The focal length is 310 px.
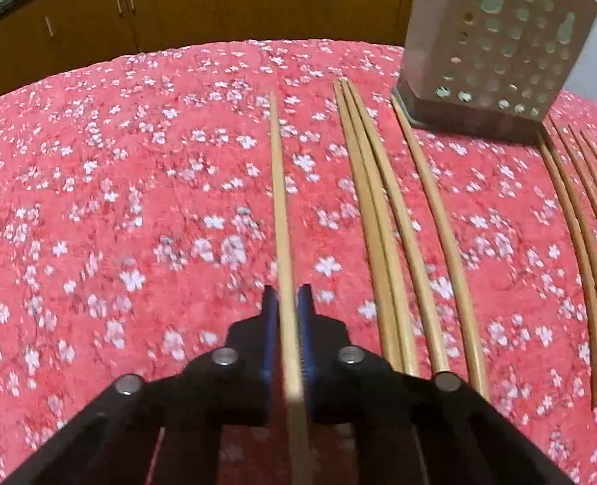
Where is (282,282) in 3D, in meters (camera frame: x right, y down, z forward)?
(-0.006, 0.016, 0.126)

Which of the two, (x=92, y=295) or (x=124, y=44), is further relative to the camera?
(x=124, y=44)

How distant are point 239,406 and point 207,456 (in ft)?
0.05

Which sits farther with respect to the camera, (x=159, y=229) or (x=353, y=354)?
(x=159, y=229)

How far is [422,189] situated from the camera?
6.69 inches

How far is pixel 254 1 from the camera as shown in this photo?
94.7 cm

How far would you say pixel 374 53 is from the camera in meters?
0.26

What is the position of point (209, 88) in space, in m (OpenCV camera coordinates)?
(-0.070, -0.121, 0.219)

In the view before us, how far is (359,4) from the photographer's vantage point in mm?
993

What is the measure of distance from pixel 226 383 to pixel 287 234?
0.08 meters

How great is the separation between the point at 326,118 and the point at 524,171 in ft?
0.51

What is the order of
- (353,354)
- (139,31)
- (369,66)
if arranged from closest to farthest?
(353,354) < (369,66) < (139,31)

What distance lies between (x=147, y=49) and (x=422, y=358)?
144.4 centimetres

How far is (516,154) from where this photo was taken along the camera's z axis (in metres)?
0.20

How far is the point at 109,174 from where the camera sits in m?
0.17

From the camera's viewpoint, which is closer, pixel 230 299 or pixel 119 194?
pixel 230 299

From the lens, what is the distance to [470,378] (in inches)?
4.44

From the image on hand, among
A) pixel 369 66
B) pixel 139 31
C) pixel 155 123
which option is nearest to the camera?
pixel 155 123

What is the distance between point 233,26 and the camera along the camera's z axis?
103.3 centimetres

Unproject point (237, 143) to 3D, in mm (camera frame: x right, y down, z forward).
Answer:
(-38, -61, 185)

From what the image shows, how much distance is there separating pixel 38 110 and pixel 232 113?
0.732 ft

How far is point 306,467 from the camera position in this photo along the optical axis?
86 mm

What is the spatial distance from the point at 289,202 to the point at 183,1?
4.098 ft
